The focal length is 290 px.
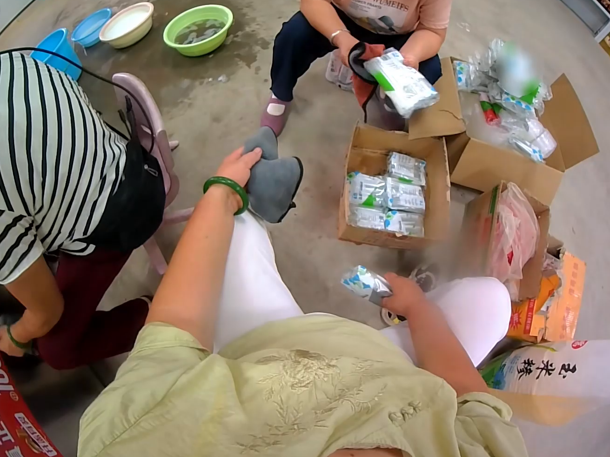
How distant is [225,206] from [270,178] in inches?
3.82

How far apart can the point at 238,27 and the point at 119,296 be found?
1.323 m

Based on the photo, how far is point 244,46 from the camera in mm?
1137

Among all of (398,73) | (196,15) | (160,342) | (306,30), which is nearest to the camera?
(160,342)

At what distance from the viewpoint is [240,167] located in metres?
0.447

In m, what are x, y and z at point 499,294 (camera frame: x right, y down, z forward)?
(0.374, 0.134, 0.452)

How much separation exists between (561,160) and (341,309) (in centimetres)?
106.6

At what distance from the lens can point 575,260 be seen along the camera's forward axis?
2.443 feet

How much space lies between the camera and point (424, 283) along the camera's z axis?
84.7 cm

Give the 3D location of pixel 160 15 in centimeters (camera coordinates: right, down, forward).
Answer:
(-85.9, -120.4, 115.1)

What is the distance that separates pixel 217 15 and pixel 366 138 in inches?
37.21

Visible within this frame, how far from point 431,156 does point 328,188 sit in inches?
15.18

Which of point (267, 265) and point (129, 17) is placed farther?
point (129, 17)

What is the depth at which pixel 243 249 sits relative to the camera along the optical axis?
0.471m

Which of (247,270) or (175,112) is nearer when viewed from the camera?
(247,270)

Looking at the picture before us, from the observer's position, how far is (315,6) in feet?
1.974

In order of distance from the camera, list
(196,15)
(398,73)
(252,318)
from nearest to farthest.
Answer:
(252,318) → (398,73) → (196,15)

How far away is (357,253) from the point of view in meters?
0.948

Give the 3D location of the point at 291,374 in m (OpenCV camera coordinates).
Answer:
(-0.014, 0.140, 0.249)

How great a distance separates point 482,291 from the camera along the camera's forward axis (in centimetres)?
46.5

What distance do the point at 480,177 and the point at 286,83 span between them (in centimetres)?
74.2

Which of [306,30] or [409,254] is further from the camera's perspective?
[409,254]

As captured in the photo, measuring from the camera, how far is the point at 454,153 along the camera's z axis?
0.844 metres
